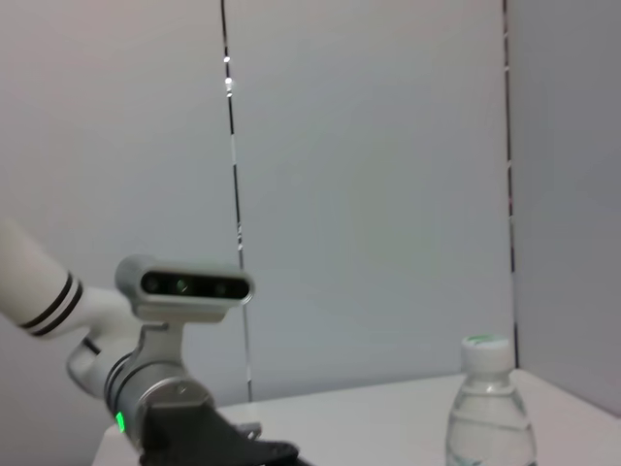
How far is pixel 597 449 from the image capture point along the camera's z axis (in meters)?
0.615

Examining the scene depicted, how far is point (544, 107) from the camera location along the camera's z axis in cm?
76.9

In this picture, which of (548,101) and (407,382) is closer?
(548,101)

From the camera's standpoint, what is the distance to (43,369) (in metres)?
0.781

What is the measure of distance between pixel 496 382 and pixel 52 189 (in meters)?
0.620

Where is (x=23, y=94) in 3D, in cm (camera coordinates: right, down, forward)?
(-37.2, -17.8, 75.3)

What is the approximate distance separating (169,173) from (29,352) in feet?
0.973

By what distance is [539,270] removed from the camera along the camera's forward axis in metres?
0.812

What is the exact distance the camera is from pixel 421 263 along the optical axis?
85.5cm

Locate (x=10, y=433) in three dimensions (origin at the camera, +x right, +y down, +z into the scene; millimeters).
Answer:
(-404, 262, 780)

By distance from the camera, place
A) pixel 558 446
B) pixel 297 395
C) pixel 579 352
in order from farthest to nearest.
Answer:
1. pixel 297 395
2. pixel 579 352
3. pixel 558 446

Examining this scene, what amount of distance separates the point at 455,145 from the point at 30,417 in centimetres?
68.7

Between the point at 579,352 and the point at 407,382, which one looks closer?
the point at 579,352

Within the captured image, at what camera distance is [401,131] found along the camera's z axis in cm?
83.1

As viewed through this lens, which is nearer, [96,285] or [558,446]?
[558,446]

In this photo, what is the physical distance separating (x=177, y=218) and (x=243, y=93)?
0.630ft

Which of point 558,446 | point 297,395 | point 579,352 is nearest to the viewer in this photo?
point 558,446

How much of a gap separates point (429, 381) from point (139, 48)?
610mm

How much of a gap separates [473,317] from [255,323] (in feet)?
1.058

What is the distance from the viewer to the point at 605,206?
0.676 metres

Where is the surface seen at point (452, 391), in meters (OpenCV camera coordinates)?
(0.186, 0.216, 0.811)

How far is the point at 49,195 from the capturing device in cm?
76.8

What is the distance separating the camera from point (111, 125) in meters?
0.774
